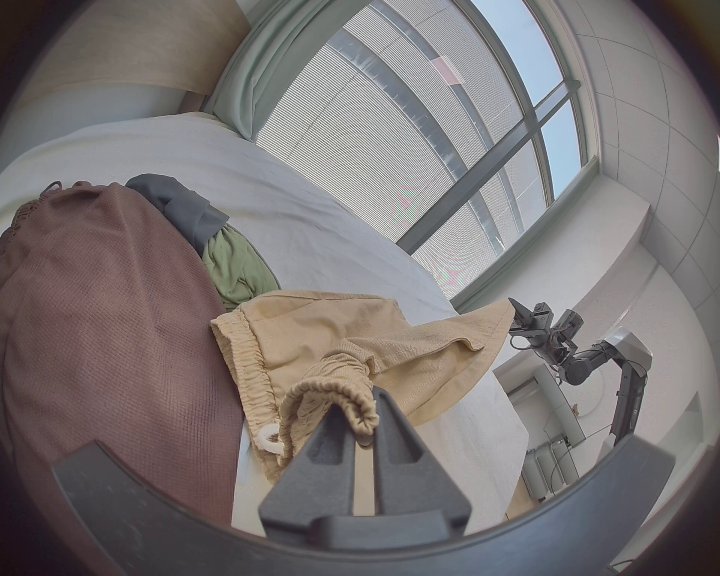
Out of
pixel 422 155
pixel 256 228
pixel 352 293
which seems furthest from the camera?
pixel 422 155

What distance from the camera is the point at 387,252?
39.31 inches

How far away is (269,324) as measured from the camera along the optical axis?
19.2 centimetres

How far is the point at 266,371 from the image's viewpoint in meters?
0.158

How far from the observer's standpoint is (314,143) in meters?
0.915

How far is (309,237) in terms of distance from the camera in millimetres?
467

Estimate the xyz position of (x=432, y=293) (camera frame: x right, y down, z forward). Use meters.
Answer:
(0.439, 0.029, 1.130)

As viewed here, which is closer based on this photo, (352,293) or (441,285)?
(352,293)

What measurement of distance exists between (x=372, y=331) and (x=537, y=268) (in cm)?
222.4

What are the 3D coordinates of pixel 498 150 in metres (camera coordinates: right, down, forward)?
(1.073, -1.068, 1.089)

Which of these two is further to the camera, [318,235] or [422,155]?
[422,155]

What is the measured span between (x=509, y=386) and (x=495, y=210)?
6.740 feet

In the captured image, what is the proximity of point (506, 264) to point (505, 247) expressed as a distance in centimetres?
20.4

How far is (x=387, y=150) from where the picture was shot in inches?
41.43

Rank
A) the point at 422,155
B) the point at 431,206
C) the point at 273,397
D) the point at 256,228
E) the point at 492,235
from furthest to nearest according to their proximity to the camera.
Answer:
1. the point at 492,235
2. the point at 431,206
3. the point at 422,155
4. the point at 256,228
5. the point at 273,397

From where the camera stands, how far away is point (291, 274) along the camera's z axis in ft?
1.058

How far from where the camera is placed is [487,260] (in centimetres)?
186.8

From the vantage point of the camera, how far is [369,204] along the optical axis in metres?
1.294

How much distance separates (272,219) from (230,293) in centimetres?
26.0

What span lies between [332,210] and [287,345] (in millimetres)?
748

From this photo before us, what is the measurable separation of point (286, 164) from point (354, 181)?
1.440 feet

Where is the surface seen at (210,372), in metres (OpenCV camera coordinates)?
(-0.123, 0.069, 0.129)

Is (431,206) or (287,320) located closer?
(287,320)
